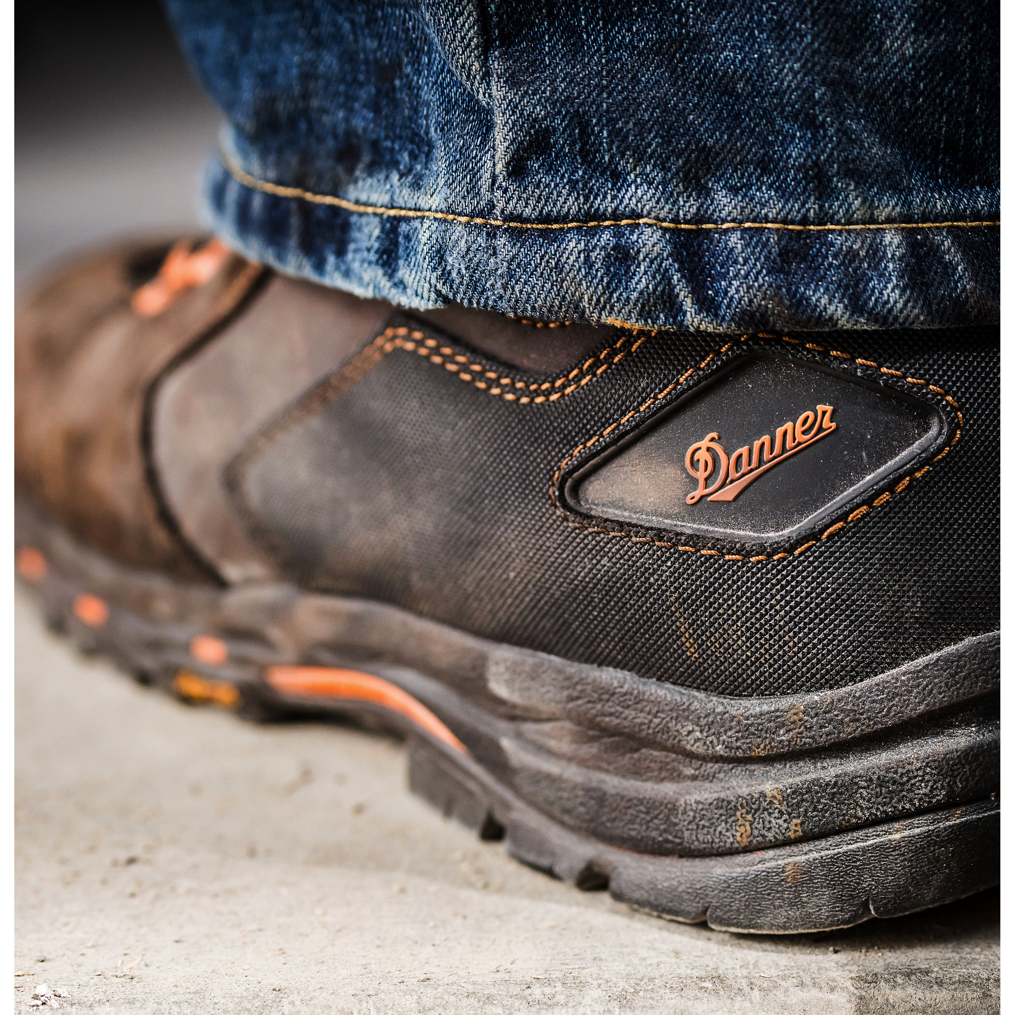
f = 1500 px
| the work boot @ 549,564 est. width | 0.108 m |
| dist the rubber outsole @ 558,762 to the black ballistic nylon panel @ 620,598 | 0.040 m |
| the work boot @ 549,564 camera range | 0.310 m |
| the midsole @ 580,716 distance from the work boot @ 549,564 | 0.032 m |
